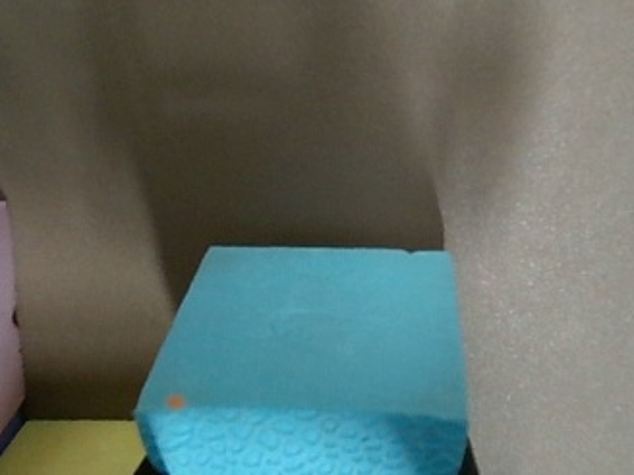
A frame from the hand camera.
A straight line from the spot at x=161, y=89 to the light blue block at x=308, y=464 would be 9 centimeters long.
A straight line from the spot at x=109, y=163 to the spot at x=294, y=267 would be 5 centimeters long.
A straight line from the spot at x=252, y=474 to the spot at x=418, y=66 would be 9 centimeters long.
